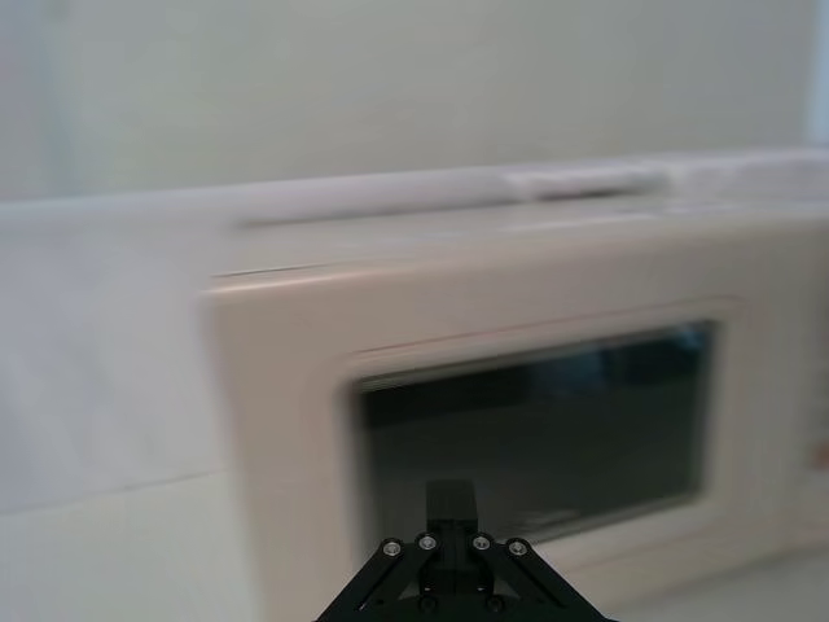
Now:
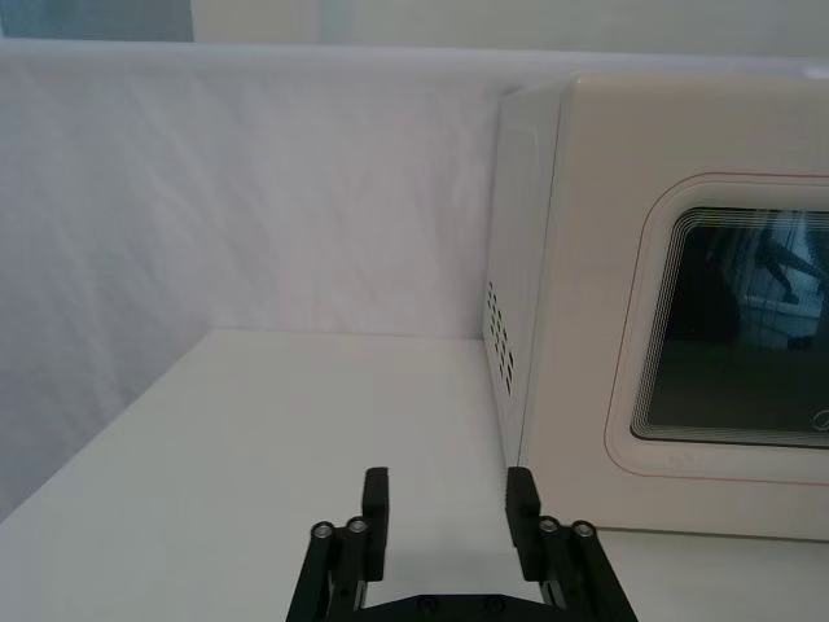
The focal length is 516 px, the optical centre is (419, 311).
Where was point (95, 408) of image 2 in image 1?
out of view
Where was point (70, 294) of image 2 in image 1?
out of view
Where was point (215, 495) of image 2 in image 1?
out of view
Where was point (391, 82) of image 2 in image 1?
[120, 229]
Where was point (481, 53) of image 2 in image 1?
[212, 191]
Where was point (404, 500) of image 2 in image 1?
out of view
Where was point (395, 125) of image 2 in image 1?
[134, 269]
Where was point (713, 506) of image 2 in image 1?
hidden
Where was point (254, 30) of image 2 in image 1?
out of view
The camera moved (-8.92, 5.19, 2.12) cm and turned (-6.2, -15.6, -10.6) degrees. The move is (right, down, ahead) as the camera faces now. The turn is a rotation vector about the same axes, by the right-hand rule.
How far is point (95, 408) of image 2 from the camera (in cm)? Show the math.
Match in image 1: out of view, so can't triangulate
Depth ≈ 61.7 cm
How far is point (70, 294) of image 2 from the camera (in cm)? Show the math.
Match in image 1: out of view, so can't triangulate
Depth ≈ 55.9 cm
